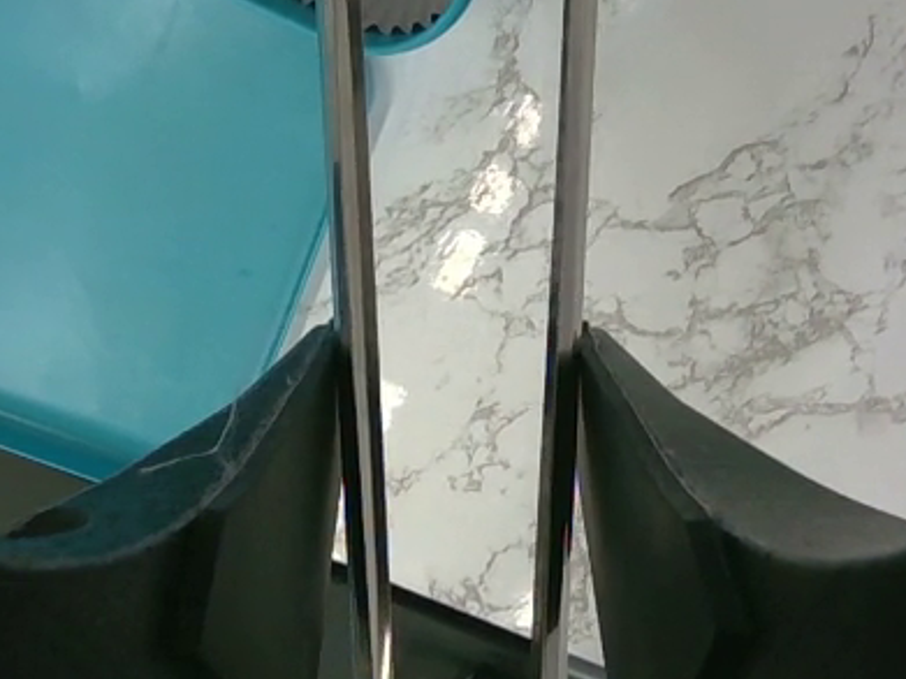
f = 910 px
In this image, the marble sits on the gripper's right.
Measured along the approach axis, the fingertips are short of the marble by 9.3cm.
